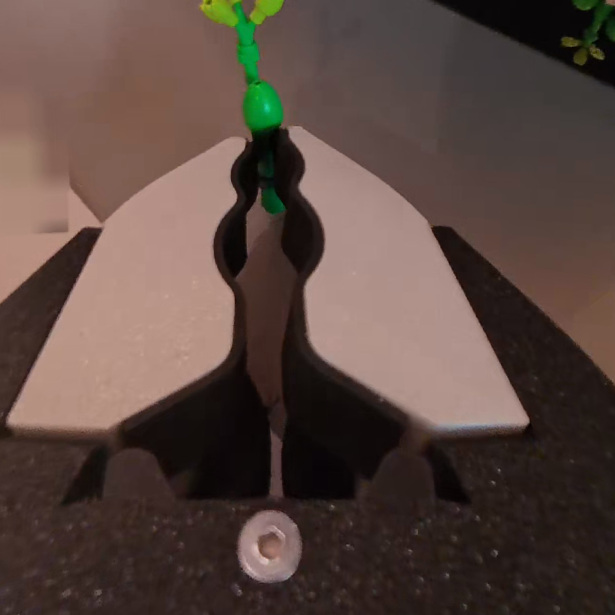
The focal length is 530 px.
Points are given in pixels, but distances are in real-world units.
**Measure the spot at 171,204 to the spot at 460,242, straight line.**
My estimate is 53 mm.

**Is the spot at 431,522 at a shallower depth than the spot at 303,235? (Y/N)**
Y.

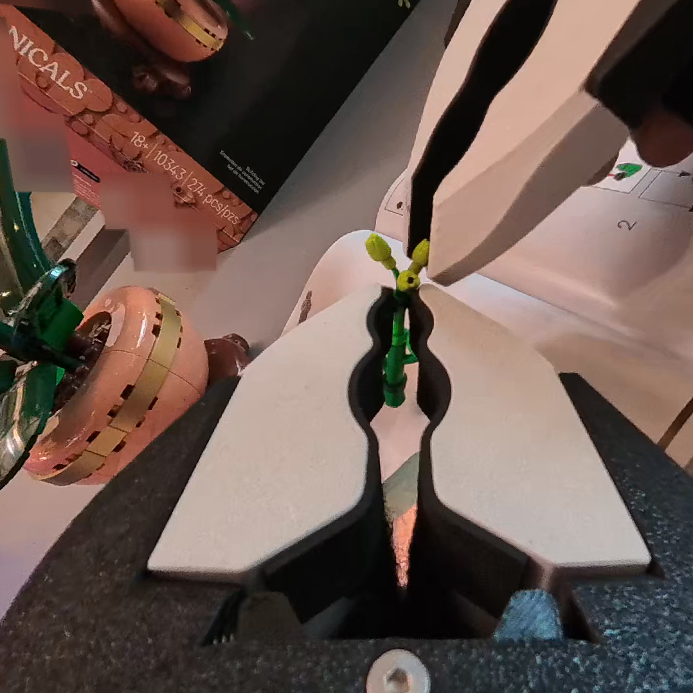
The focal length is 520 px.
**Measure the spot at 406,210 to the spot at 444,499, straight line.**
My estimate is 82 mm.

**Is the spot at 136,335 at a shallower depth than the spot at 364,365? (Y/N)**
N.

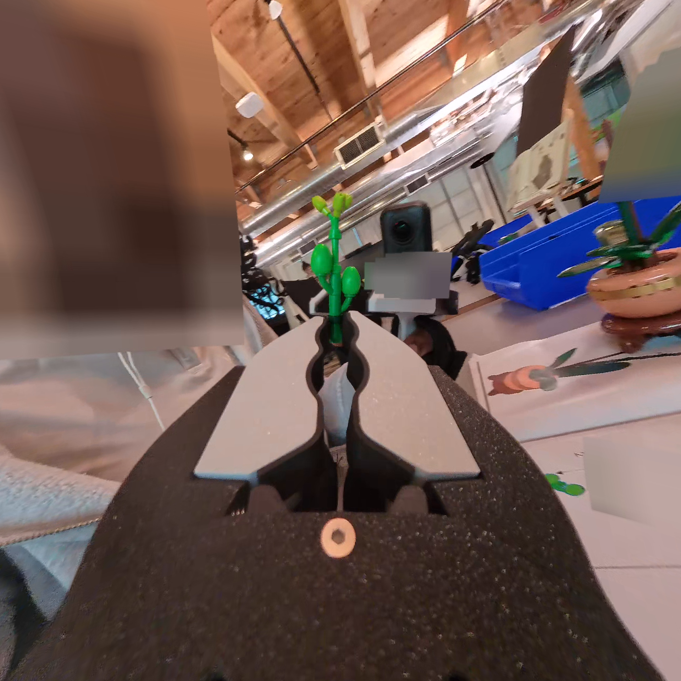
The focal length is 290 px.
**Measure the spot at 248,49 to the spot at 635,53, straight line.**
My estimate is 5795 mm.

**Is the spot at 536,283 at a shallower depth than the spot at 613,590? (Y/N)**
N.

